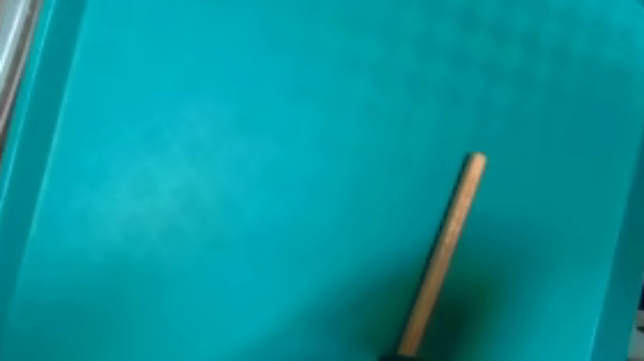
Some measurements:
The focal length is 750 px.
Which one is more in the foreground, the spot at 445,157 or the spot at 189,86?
the spot at 189,86

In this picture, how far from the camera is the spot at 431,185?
around 342mm

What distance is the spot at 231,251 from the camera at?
around 303mm

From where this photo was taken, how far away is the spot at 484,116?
around 353mm

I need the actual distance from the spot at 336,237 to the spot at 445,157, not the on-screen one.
around 63mm

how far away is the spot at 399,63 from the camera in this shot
around 337mm

